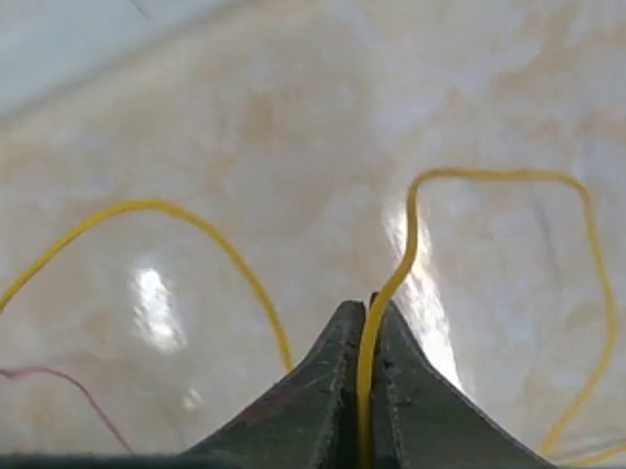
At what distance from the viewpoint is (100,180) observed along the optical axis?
0.32 m

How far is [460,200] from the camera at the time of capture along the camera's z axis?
0.28 metres

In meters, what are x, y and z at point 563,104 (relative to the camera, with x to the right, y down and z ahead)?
(0.092, -0.048, 0.265)

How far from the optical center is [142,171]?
316mm

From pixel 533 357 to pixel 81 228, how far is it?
0.19m

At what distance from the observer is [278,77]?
296mm

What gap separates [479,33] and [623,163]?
0.07m

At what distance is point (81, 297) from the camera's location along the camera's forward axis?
328 millimetres

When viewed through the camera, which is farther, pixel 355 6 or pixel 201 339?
pixel 201 339

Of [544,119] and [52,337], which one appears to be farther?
[52,337]

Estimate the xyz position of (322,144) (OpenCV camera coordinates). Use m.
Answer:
(0.004, -0.035, 0.293)

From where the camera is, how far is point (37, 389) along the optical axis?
1.108 feet

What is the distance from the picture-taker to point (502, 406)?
0.918 ft

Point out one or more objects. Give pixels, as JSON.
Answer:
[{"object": "thin yellow wire", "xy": [506, 178]}]

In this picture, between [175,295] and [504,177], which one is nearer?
[504,177]

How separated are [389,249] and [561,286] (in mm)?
66

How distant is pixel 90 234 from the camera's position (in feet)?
1.06

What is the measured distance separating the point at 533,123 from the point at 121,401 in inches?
8.02
